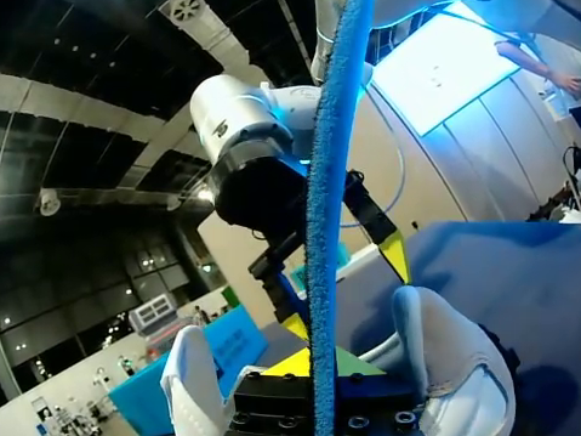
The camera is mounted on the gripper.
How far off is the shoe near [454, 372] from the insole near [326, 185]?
7.4 cm.
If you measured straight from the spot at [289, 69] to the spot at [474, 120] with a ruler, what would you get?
460.9 cm.
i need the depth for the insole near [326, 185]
5.6 cm.
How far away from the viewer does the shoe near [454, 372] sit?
6.1 cm.
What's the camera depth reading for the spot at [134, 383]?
35.1 cm.
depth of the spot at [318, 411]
6.0 cm.
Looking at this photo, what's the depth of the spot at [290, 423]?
5.8 cm.
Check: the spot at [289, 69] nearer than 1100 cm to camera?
Yes.
